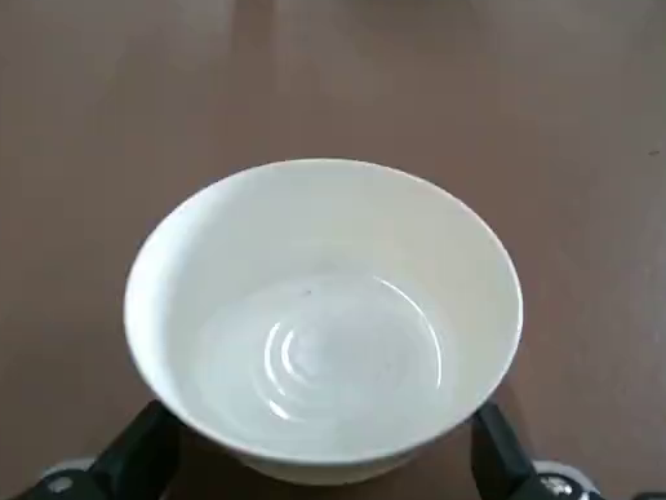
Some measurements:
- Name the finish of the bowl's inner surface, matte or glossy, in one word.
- Glossy
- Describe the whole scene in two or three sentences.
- A round white bowl sits on a plain brown surface, seen from above at an angle. Light reflects in curved streaks near the bottom of its interior. Two dark gripper fingers reach in from the lower corners, one on each side of the bowl.
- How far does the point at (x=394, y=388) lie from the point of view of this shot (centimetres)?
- About 17.3cm
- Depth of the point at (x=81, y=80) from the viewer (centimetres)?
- About 33.2cm
